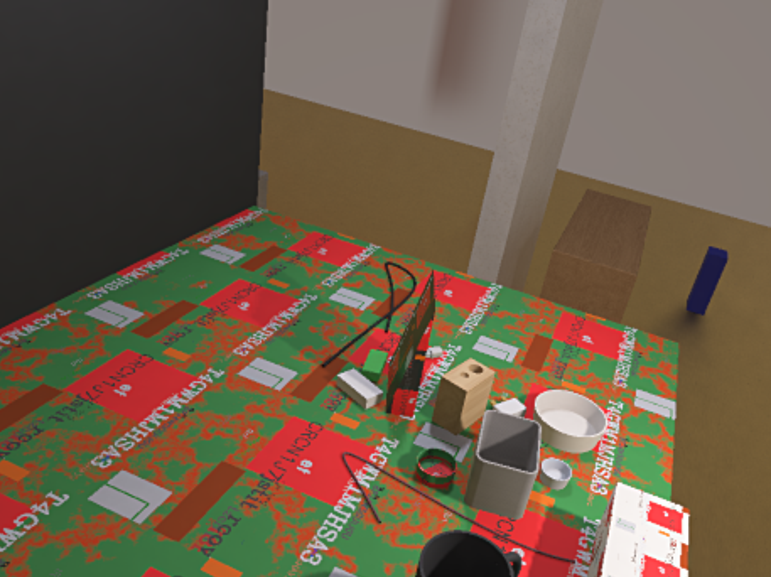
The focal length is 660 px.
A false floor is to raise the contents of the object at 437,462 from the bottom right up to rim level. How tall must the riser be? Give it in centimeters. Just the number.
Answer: 1.6
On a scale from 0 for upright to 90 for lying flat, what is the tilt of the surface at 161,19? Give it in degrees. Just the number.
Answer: 0
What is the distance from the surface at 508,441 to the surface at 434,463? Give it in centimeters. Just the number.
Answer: 10.3
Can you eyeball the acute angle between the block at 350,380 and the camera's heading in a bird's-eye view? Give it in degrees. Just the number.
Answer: 46
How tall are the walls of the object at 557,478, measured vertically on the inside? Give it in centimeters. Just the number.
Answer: 1.4
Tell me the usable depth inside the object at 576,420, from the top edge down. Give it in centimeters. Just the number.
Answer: 3.0
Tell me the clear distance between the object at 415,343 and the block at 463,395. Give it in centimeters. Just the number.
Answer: 2.6
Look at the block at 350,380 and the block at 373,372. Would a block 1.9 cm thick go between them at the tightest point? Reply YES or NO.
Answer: NO
